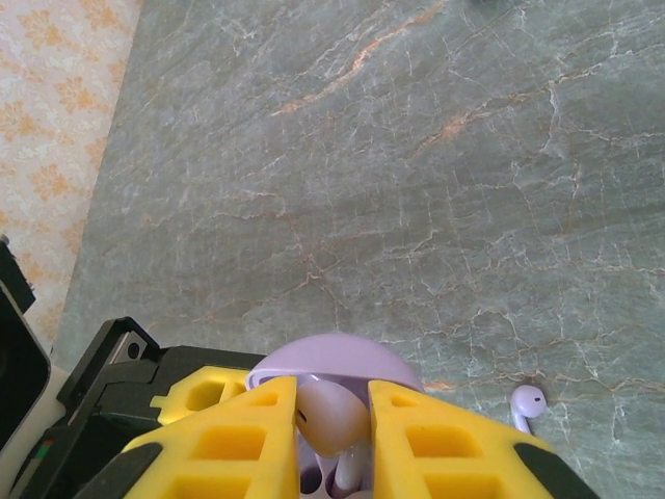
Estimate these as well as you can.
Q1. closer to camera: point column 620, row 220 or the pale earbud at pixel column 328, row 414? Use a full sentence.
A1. Measured from the camera, the closer of point column 620, row 220 and the pale earbud at pixel column 328, row 414 is the pale earbud at pixel column 328, row 414.

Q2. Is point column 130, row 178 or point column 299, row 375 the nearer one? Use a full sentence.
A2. Looking at point column 130, row 178 and point column 299, row 375, what sits nearer the lens is point column 299, row 375.

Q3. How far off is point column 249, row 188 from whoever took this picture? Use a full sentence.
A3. Point column 249, row 188 lies at roughly 0.387 m from the camera.

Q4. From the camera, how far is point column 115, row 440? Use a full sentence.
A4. In camera coordinates, point column 115, row 440 has a depth of 0.123 m.

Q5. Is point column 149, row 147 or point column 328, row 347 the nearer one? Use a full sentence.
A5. Comparing point column 149, row 147 and point column 328, row 347, the smaller distance from the camera belongs to point column 328, row 347.

